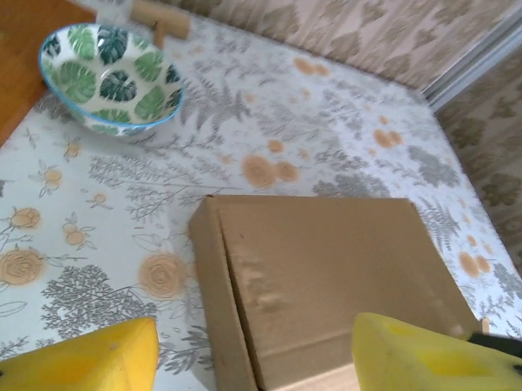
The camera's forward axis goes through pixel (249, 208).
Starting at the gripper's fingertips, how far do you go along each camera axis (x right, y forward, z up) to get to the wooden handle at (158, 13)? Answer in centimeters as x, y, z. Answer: (-11.6, 32.6, 27.9)
